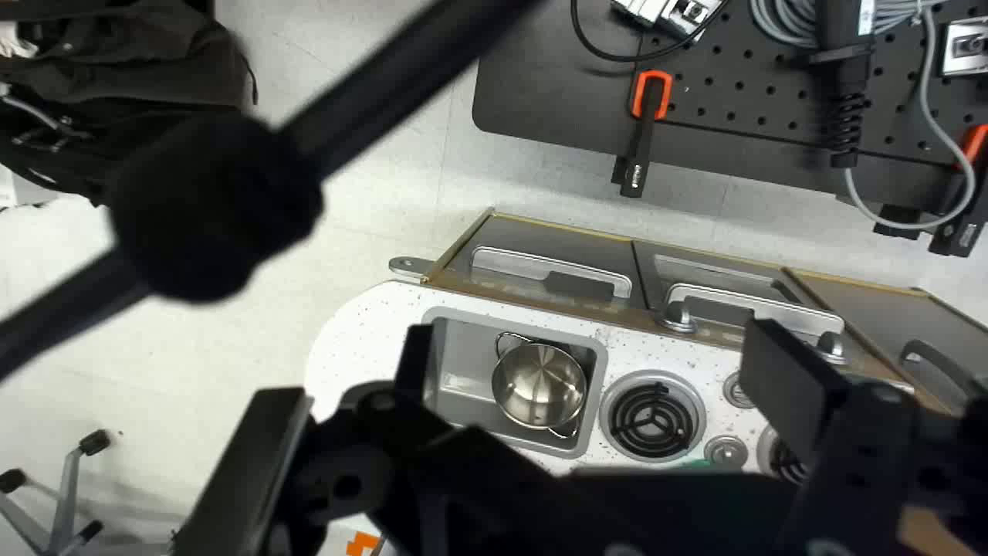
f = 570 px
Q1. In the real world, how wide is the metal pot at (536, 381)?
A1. 13.5 centimeters.

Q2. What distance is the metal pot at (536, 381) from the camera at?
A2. 81.8 centimeters.

